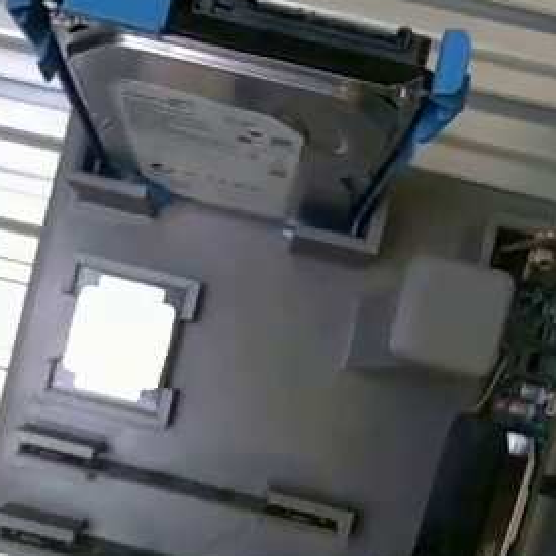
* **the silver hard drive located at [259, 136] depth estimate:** 24.7 centimeters.
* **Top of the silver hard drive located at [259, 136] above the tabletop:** 15.1 centimeters.
